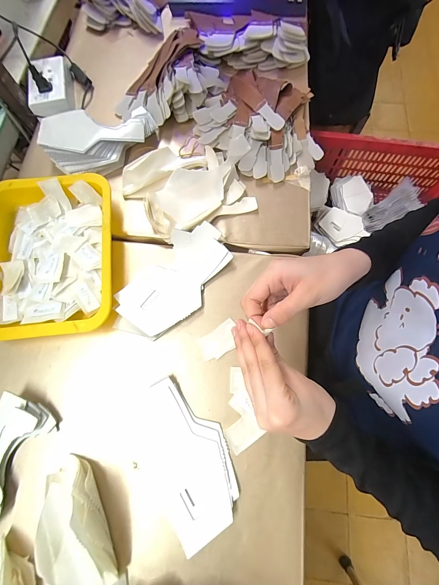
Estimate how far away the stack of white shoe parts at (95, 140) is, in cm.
45.9
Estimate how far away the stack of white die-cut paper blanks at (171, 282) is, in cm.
39.7
